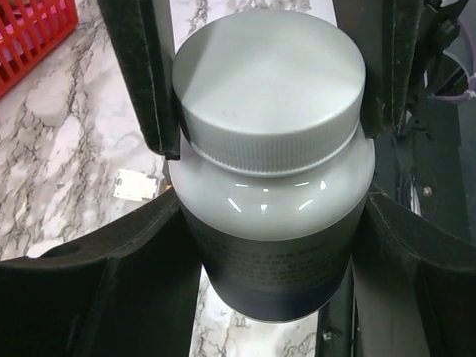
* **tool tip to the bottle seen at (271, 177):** 0.08m
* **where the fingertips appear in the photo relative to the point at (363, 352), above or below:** above
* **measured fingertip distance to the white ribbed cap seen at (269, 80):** 0.08m
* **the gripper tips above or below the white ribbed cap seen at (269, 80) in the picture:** below
